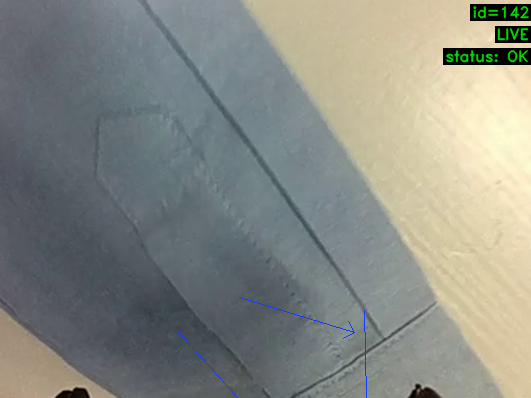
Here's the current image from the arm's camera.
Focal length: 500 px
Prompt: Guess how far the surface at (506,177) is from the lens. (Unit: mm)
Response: 144 millimeters from the camera.

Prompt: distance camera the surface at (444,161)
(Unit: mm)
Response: It's about 144 millimeters away.

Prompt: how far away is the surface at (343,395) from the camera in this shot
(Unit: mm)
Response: It's about 162 millimeters away.

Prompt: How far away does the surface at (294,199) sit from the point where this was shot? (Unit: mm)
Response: It's 148 millimeters away.

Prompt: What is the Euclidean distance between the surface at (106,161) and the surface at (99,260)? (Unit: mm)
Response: ~32 millimeters

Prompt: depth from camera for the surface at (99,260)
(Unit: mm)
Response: It's roughly 155 millimeters from the lens.

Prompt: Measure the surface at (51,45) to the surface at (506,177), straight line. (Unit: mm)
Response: Looks like 147 millimeters.

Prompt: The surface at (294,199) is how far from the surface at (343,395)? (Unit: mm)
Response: ~71 millimeters

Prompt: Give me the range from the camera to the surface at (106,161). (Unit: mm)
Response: About 147 millimeters from the camera.

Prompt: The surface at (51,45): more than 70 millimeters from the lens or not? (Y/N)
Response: Y

